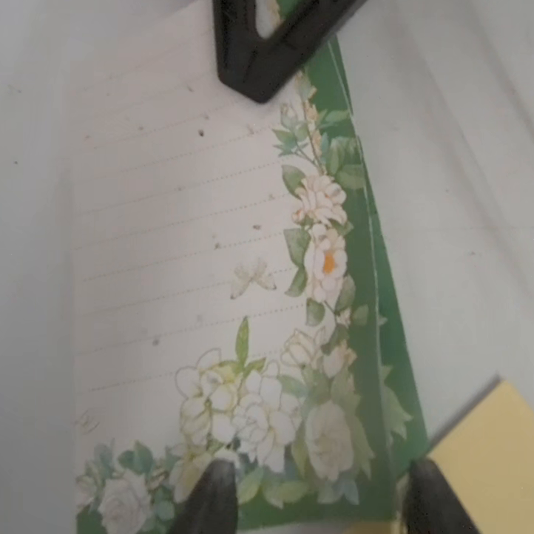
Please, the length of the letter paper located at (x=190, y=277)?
13.9 cm.

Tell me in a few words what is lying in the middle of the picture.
Lined paper with a floral border

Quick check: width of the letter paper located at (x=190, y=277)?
8.5 cm.

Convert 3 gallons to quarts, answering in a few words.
12 quarts

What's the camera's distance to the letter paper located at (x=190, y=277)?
13.3 cm.

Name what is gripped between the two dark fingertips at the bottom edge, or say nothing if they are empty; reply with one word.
Nothing

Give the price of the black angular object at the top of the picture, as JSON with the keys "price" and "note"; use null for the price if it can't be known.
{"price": null, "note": "The photo doesn't show what it cost."}

